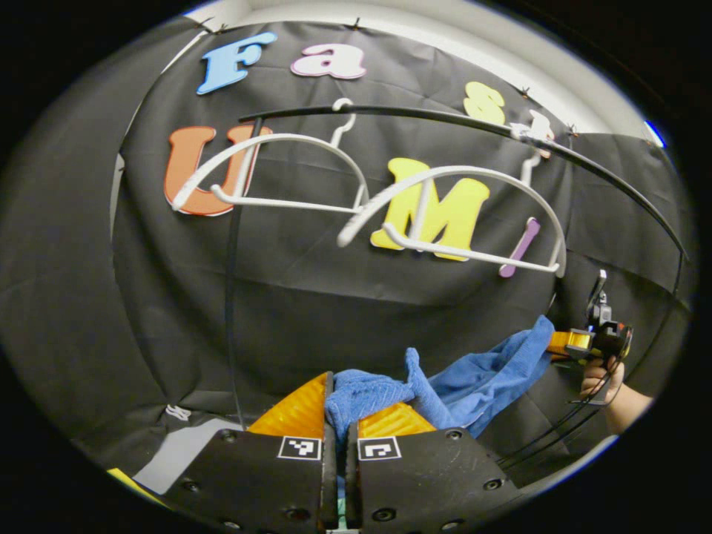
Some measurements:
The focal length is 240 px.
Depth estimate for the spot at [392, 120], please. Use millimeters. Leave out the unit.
537
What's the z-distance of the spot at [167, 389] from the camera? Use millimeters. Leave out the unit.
621
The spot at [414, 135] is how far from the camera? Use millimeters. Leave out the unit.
560
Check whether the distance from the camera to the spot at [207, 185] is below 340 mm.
No.
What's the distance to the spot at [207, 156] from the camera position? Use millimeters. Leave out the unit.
453
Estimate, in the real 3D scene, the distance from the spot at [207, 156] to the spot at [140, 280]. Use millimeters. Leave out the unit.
460
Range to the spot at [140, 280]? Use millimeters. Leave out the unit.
492
